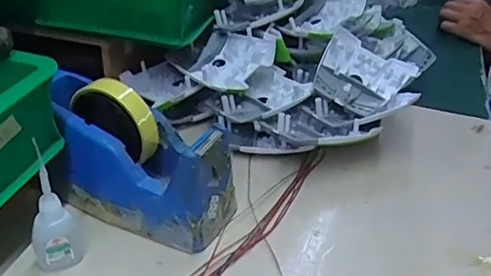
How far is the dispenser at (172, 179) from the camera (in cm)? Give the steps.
Edges: (58, 127), (237, 206)
Physical span ≈ 17.3 cm
Span in the image = sqrt((237 - 58)^2 + (206 - 127)^2) = 196 px
Focal length ≈ 520 px
Depth = focal length * physical span / span in the image = 520 * 17.3 / 196 = 45.9 cm
